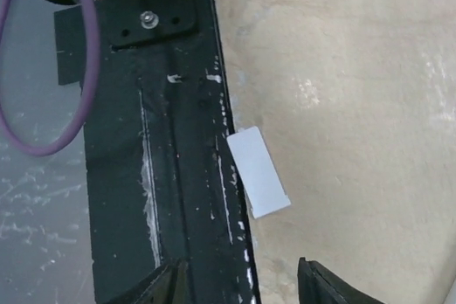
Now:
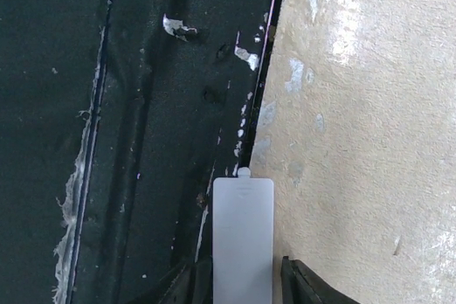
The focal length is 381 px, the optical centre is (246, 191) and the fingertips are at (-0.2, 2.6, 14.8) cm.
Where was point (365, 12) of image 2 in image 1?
[262, 38]
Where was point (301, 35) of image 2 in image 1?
[236, 58]
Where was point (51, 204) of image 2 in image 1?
[136, 186]
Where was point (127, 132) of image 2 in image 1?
[165, 136]
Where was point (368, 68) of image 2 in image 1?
[274, 60]
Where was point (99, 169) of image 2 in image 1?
[156, 159]
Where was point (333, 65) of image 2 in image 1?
[257, 65]
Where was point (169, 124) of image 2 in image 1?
[186, 124]
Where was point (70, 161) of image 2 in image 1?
[140, 159]
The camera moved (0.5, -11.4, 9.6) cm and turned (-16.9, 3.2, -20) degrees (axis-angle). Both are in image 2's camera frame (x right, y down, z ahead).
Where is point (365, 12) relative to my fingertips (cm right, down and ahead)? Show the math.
Same point in image 1: (262, 38)
Lens distortion: small
Corrected for the turn = (262, 38) rotated by (16.9, -3.2, 20) degrees = (324, -96)
Shift in y = -96 - 12 = -108 px
Pixels from centre = -96 - 191 = -287 px
Depth = (focal length · move down - pixels from centre · move ahead) / shift = (381 · (-11.4) - (-287) · 9.6) / (-108) = (-4343.4 - (-2755.2)) / (-108) = -1588.2 / (-108) = 14.7 cm
Right of the camera = (x - centre x) · depth / focal length = (365 - 246) · 14.7 / 381 = 4.6 cm
Down from the camera = (y - centre y) · depth / focal length = (12 - 191) · 14.7 / 381 = -6.9 cm
From the fingertips = (right, down, depth) - fingertips = (4.6, -6.9, 14.7) - (-0.2, 2.6, 14.8) = (4.8, -9.5, -0.1) cm
Between the fingers? no
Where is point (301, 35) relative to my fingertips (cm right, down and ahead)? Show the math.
Same point in image 1: (236, 58)
Lens distortion: small
Corrected for the turn = (236, 58) rotated by (16.9, -3.2, 20) degrees = (287, -83)
Shift in y = -83 - 35 = -118 px
Pixels from centre = -83 - 191 = -274 px
Depth = (focal length · move down - pixels from centre · move ahead) / shift = (381 · (-11.4) - (-274) · 9.6) / (-118) = (-4343.4 - (-2630.4)) / (-118) = -1713 / (-118) = 14.5 cm
Right of the camera = (x - centre x) · depth / focal length = (301 - 246) · 14.5 / 381 = 2.1 cm
Down from the camera = (y - centre y) · depth / focal length = (35 - 191) · 14.5 / 381 = -5.9 cm
From the fingertips = (right, down, depth) - fingertips = (2.1, -5.9, 14.5) - (-0.2, 2.6, 14.8) = (2.3, -8.5, -0.3) cm
Between the fingers? no
